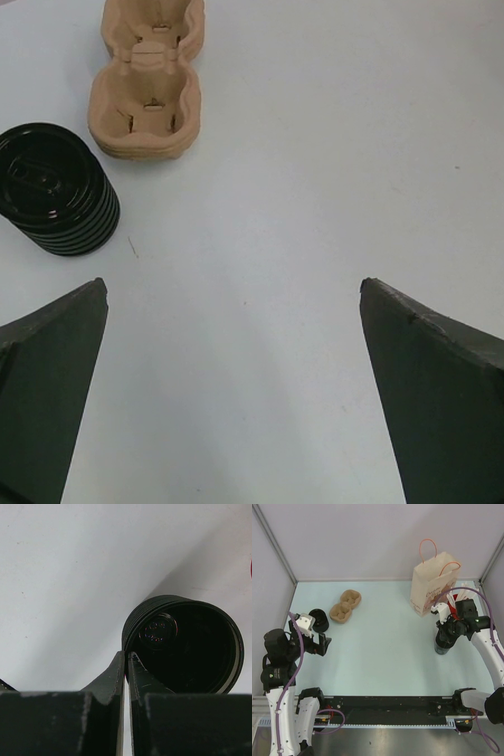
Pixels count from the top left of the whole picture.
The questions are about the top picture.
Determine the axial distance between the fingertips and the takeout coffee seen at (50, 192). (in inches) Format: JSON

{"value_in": 7.2}

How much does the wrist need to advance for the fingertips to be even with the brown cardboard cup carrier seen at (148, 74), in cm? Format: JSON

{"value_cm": 32.1}

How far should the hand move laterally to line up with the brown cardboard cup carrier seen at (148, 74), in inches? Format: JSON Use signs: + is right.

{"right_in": -3.3}

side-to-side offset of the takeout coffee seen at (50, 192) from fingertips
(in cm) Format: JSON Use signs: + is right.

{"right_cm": -15.3}

